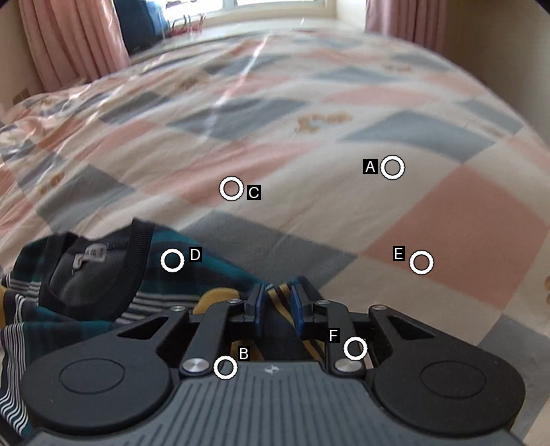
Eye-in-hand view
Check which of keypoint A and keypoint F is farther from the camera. keypoint A
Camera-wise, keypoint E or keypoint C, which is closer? keypoint E
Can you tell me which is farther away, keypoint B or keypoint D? keypoint D
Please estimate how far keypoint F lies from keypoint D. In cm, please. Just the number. 16.7
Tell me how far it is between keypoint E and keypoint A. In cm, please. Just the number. 9.0
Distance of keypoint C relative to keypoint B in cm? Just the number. 20.9
